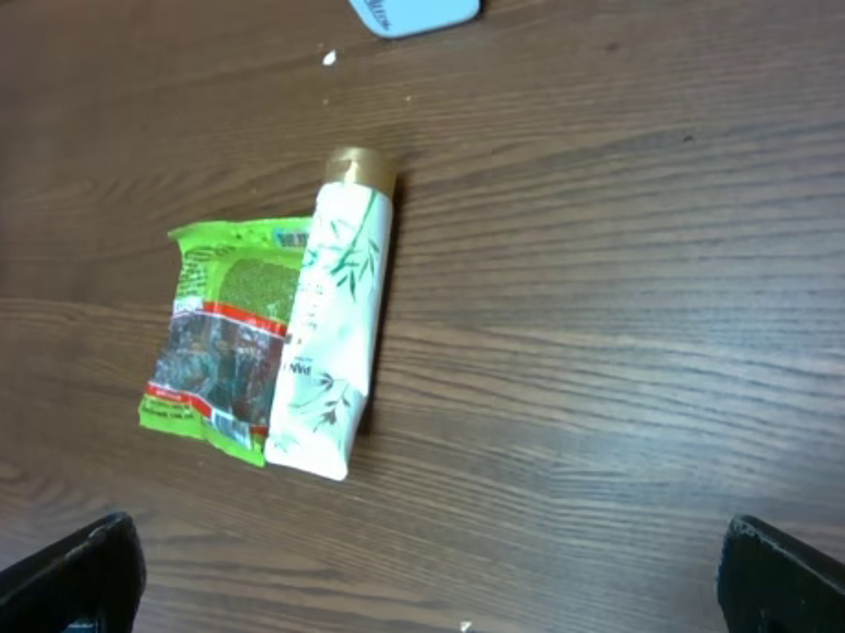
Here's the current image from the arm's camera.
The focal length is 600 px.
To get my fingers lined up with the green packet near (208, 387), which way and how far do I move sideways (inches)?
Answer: 6.2 left
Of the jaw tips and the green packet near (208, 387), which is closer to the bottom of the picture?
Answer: the jaw tips
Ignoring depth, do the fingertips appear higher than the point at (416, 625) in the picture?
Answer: yes
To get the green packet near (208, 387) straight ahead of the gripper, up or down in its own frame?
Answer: down
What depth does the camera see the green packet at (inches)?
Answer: 16.8
